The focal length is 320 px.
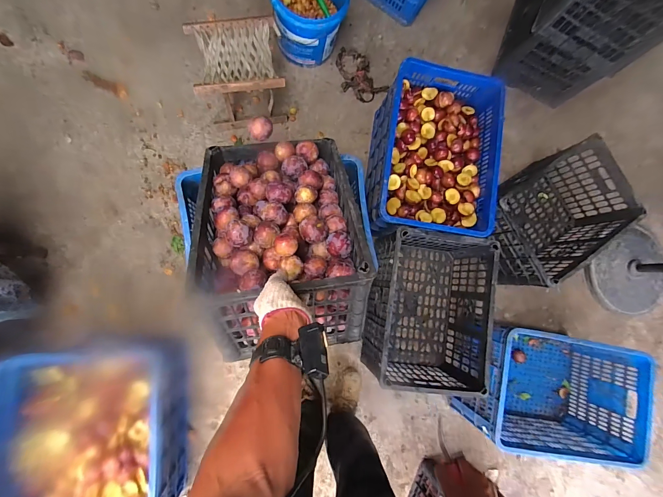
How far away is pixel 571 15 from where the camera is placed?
1.06m

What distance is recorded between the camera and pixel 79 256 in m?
1.11

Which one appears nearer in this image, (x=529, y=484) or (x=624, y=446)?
(x=624, y=446)

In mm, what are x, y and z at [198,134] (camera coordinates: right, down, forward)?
(-510, -437, 1224)

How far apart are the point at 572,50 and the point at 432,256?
0.90 m

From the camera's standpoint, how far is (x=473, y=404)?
1105 mm

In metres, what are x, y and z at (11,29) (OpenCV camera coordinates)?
(-1.178, -0.807, 1.174)

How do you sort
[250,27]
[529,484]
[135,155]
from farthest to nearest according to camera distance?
[529,484] → [135,155] → [250,27]

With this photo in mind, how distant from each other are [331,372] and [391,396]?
0.27 meters

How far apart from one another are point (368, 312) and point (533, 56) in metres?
1.22

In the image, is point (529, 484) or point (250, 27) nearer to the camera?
point (250, 27)

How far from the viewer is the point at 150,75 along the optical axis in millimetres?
1227

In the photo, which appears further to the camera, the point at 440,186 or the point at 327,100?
the point at 327,100

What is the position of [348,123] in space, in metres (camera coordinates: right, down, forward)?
(0.072, -0.526, 1.338)

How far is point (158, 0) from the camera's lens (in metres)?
1.26

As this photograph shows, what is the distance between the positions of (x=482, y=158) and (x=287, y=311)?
94.7cm

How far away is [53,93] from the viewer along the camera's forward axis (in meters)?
1.19

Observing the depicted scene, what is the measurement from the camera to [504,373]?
3.184ft

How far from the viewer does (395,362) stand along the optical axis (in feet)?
4.05

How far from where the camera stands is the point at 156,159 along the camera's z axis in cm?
119.3

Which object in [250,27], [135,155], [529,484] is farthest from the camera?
[529,484]

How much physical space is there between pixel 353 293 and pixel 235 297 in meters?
0.23

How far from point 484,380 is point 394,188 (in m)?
0.69
